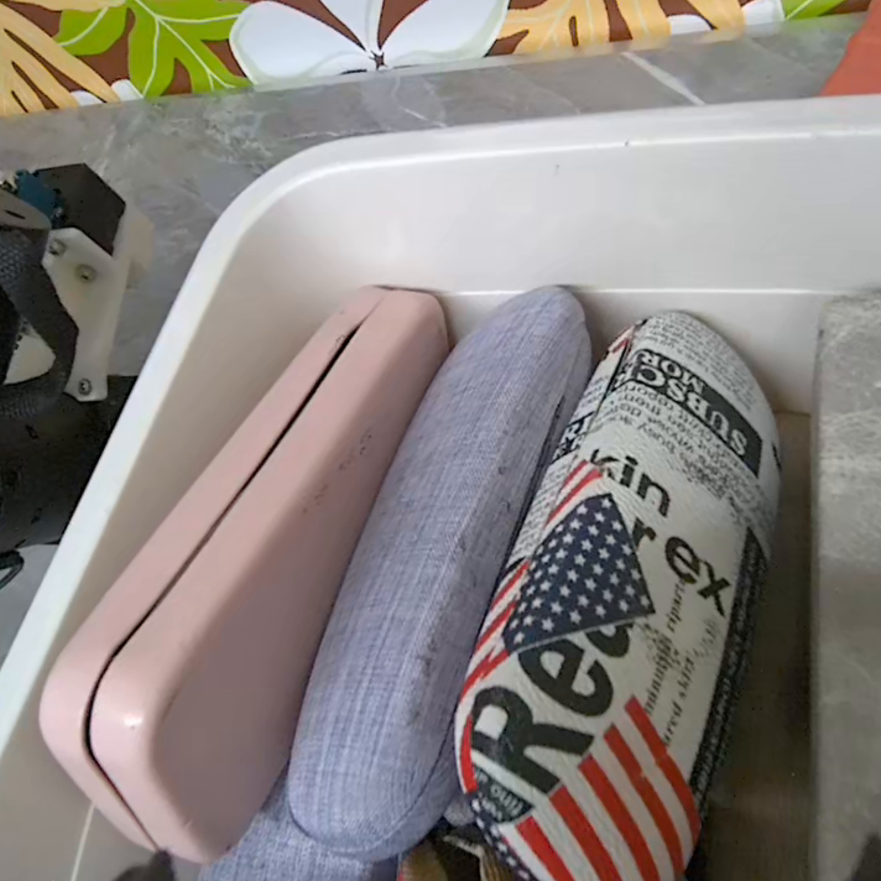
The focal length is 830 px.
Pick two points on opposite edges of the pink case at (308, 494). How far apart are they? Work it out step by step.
Actual span: about 16.0 cm
Edge pixels: (106, 815), (433, 299)
Apparent span = sqrt((433 - 106)^2 + (815 - 299)^2) = 611 px
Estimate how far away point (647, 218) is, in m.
0.237
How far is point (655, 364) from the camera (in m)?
0.228
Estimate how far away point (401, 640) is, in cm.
19.4
